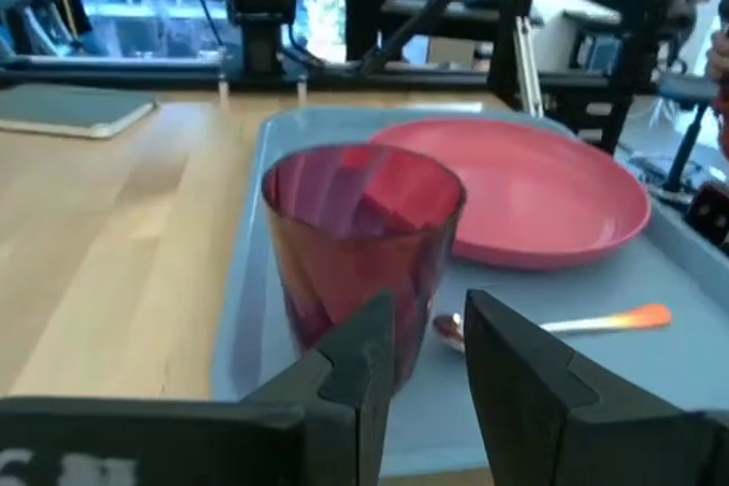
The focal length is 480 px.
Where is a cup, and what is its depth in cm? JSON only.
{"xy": [364, 200], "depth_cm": 26.0}
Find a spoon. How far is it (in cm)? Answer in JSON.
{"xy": [650, 316], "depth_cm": 33.1}
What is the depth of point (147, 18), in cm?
271.7
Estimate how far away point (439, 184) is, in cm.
23.9
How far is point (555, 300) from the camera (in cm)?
34.4
